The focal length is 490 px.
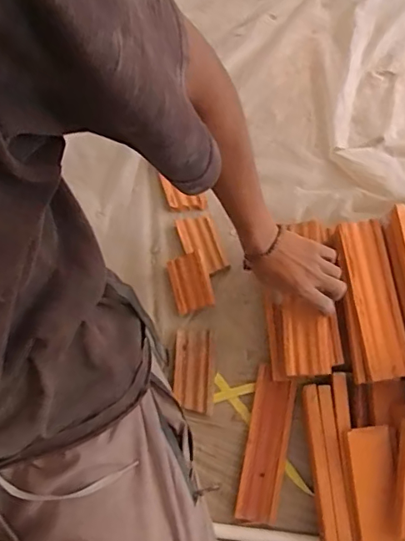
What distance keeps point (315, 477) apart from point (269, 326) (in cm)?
23.5

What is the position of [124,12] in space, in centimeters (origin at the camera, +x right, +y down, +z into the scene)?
(-3.0, -10.4, 21.7)

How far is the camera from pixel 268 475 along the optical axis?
69.9 cm

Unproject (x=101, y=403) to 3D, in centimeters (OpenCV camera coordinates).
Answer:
(-9.3, 12.8, 46.0)

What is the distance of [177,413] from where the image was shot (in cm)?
52.4

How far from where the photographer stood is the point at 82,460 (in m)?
0.47

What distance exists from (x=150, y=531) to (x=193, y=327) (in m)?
0.35

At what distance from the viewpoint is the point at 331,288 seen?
2.095ft

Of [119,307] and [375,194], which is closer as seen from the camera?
[119,307]

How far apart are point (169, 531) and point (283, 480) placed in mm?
276

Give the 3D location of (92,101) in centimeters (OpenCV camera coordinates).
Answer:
(-5.1, -7.9, 25.1)

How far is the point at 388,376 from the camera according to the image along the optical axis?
2.078 ft

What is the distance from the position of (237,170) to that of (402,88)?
22.47 inches

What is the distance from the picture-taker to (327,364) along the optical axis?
2.147 ft

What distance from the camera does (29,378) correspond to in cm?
42.0

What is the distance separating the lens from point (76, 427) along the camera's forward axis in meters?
0.46

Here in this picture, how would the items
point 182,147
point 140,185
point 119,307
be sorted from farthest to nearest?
point 140,185 → point 119,307 → point 182,147

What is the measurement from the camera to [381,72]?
0.92 meters

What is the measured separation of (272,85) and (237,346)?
0.49m

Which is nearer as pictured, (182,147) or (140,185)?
(182,147)

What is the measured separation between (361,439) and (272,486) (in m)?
0.15

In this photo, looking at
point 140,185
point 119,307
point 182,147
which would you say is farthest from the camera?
point 140,185
